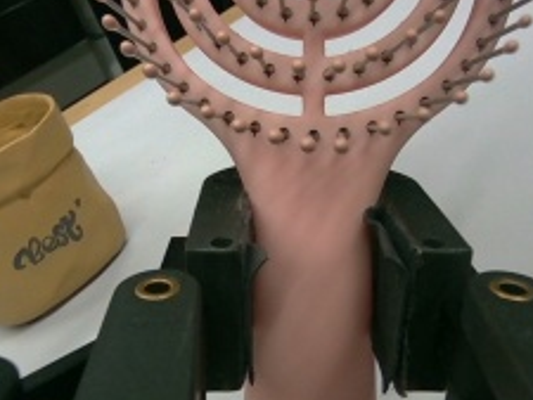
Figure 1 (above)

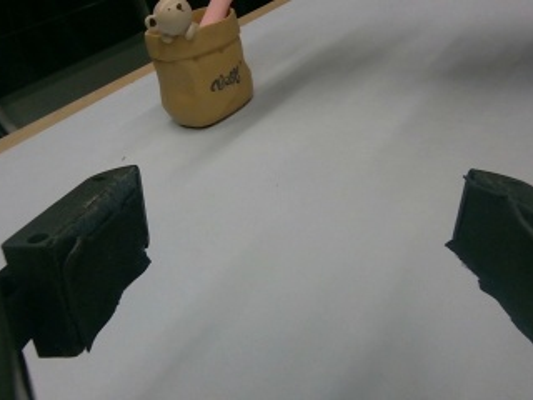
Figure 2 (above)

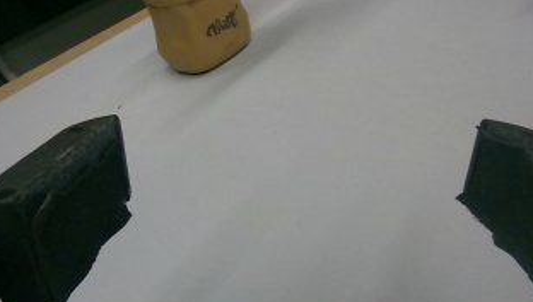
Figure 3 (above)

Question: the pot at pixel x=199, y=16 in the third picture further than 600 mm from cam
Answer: No

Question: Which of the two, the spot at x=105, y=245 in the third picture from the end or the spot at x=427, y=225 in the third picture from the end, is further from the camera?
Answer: spot at x=105, y=245 in the third picture from the end

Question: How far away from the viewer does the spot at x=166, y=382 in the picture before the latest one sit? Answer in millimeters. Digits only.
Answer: 154

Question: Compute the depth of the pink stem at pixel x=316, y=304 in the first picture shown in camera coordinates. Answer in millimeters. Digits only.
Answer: 94

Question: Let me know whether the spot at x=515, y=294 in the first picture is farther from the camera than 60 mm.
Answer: Yes

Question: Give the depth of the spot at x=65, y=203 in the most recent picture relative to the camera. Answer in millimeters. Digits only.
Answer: 73

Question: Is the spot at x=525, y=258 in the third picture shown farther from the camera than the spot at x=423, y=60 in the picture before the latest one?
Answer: No

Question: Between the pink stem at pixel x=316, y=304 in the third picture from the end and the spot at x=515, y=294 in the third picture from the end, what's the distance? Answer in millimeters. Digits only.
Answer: 34

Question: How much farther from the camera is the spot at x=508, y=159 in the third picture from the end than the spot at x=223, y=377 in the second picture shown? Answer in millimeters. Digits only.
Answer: 85

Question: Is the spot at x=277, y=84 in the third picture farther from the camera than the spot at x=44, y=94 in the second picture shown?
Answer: No

